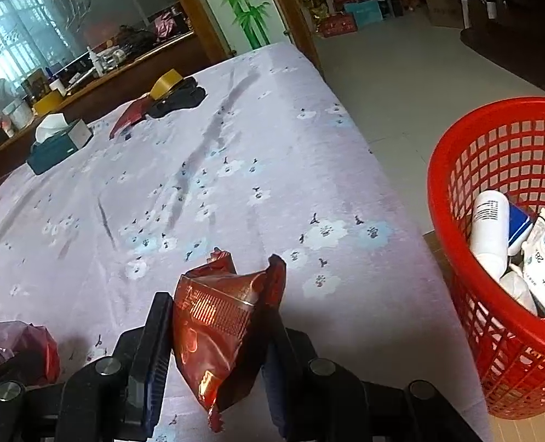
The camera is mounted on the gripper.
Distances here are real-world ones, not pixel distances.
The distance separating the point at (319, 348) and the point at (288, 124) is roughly 9.8 inches.
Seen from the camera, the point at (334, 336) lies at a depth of 6.1 inches.
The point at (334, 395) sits 2.7 inches from the camera.
